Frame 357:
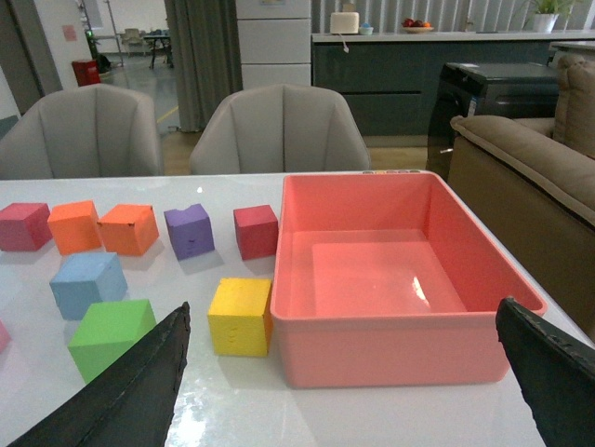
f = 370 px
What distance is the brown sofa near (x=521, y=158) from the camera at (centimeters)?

123.2

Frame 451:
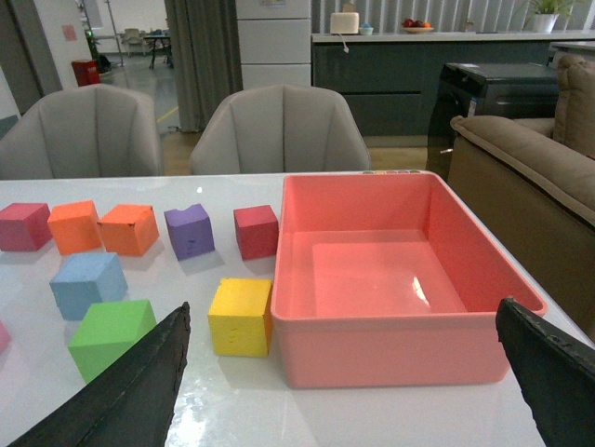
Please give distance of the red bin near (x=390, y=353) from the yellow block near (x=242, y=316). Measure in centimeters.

15.1

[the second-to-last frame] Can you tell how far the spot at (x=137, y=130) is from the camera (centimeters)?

100.0

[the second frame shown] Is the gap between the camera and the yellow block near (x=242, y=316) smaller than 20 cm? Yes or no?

no

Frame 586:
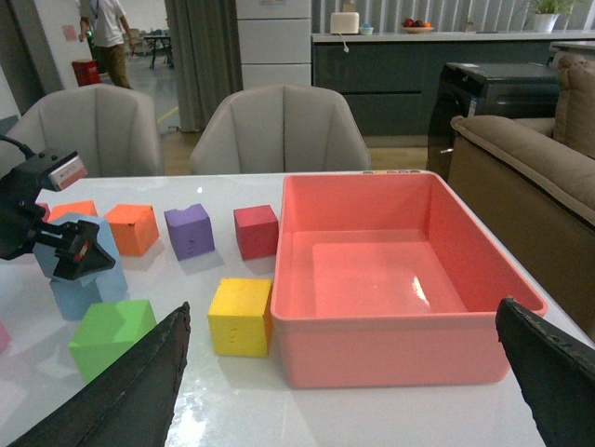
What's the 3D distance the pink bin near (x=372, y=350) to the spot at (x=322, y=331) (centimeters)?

5.4

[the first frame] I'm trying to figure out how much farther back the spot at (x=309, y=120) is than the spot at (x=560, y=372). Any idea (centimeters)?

95.9

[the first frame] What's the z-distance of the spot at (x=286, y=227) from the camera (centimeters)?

51.4

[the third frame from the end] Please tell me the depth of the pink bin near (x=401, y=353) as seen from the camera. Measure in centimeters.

34.4

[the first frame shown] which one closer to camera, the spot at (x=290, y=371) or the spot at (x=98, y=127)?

spot at (x=290, y=371)

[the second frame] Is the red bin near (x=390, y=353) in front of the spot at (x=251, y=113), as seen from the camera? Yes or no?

yes

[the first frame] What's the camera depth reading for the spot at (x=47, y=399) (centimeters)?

37.5

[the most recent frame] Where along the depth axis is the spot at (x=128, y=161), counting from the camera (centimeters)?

103.6

